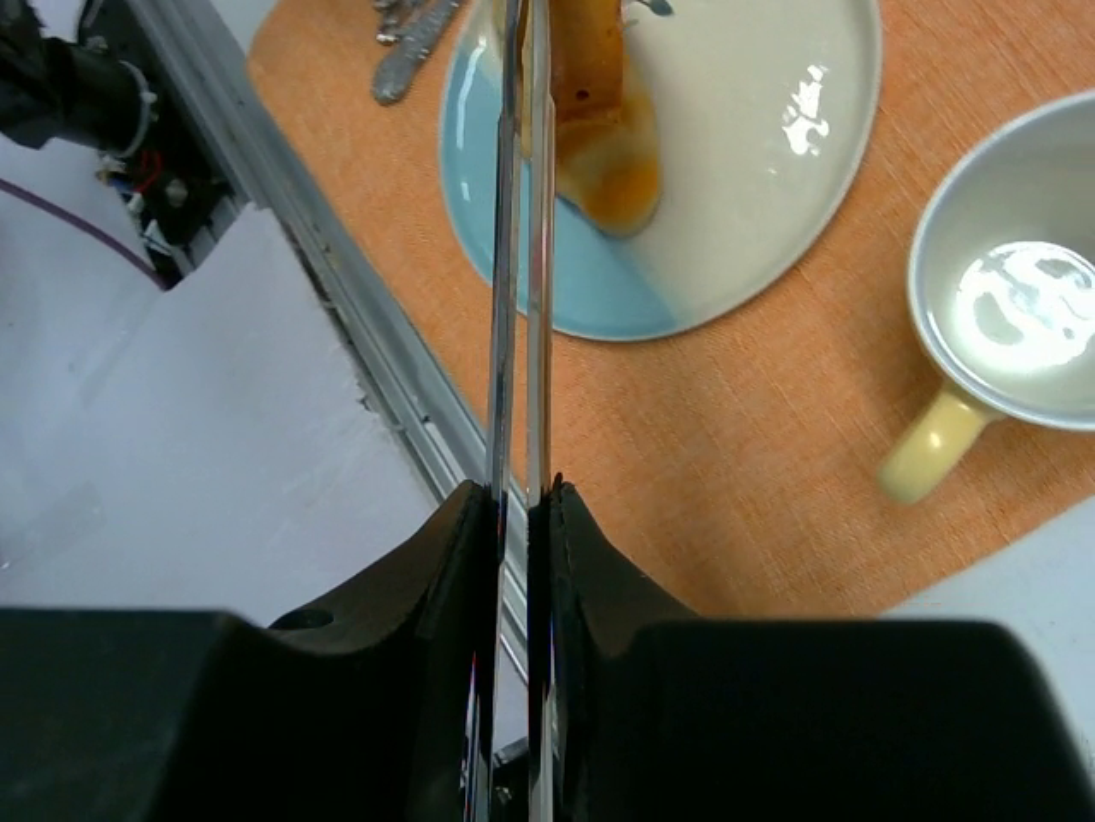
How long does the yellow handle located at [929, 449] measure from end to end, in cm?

Best guess, 3.5 centimetres.

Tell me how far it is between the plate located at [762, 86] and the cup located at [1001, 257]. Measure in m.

That's roughly 0.117 metres.

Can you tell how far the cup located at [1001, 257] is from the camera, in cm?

It's about 23.9 centimetres away.

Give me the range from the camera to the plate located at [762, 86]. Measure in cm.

It's 27.8 centimetres away.

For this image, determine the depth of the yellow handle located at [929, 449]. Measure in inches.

The camera is 7.2 inches from the yellow handle located at [929, 449].

